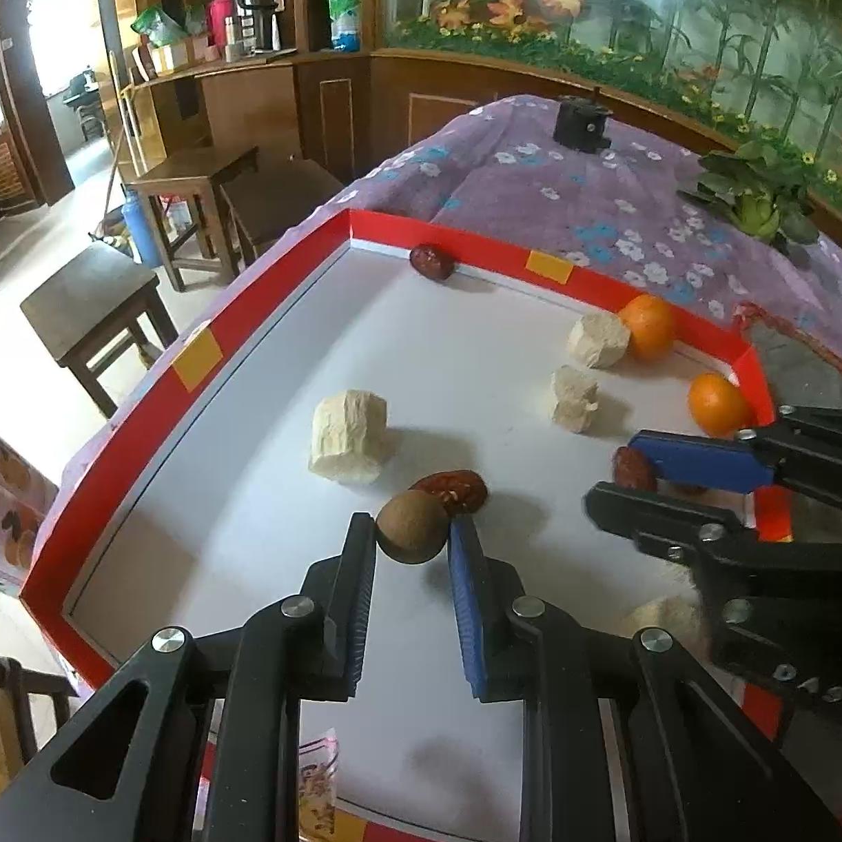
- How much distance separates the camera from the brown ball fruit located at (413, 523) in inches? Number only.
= 4.4
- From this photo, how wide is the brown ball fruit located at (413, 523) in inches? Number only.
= 0.8
